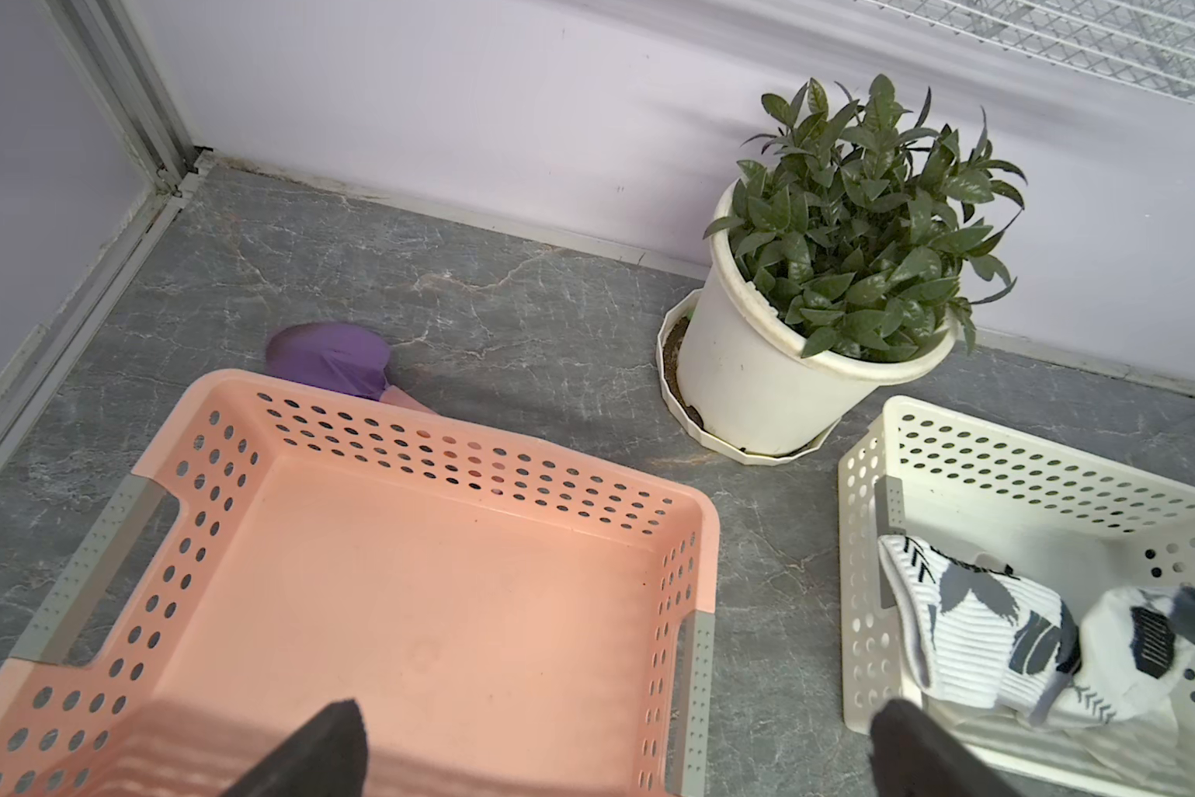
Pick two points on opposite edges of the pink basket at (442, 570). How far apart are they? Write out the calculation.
Real span ~ 30.3 cm
Edges: (28, 629), (709, 670)
Span in pixels = sqrt((709 - 28)**2 + (670 - 629)**2) = 682 px
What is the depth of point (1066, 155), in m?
0.419
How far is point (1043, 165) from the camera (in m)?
0.427
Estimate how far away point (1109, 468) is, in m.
0.388
